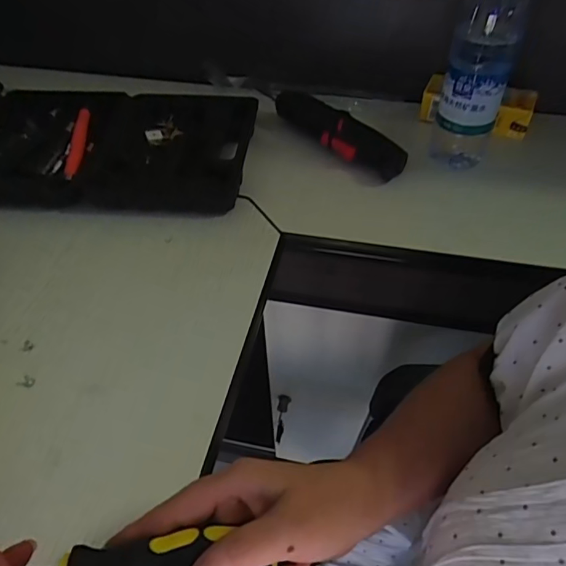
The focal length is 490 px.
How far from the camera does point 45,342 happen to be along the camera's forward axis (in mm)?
407

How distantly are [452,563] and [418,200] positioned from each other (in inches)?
14.79

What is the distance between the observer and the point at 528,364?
31.6 cm

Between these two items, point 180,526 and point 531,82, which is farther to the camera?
point 531,82

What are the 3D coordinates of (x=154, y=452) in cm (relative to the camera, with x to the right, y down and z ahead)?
(-9.4, 12.4, 35.5)

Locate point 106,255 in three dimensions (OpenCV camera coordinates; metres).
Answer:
(-0.173, -0.027, 0.474)

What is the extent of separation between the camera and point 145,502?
1.083 ft

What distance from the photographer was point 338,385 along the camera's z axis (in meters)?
0.752

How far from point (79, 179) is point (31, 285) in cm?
13.8

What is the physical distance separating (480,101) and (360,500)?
40.8 centimetres

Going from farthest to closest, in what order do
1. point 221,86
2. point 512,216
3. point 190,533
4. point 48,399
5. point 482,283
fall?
point 221,86 > point 512,216 > point 482,283 > point 48,399 > point 190,533

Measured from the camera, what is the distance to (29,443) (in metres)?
0.349

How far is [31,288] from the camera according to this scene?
44.7 cm

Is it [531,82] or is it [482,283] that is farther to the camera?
[531,82]

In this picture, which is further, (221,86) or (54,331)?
(221,86)

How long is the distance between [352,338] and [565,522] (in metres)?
0.440

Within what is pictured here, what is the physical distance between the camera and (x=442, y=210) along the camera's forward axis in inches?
21.10

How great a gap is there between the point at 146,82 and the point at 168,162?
0.759 ft

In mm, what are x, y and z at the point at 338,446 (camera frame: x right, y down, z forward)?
(100, 298, 885)

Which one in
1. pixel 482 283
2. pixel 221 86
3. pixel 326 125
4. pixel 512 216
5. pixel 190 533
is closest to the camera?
pixel 190 533

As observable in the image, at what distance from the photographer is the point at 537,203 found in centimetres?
54.4

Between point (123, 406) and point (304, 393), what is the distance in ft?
1.478

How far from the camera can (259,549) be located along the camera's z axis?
227 millimetres
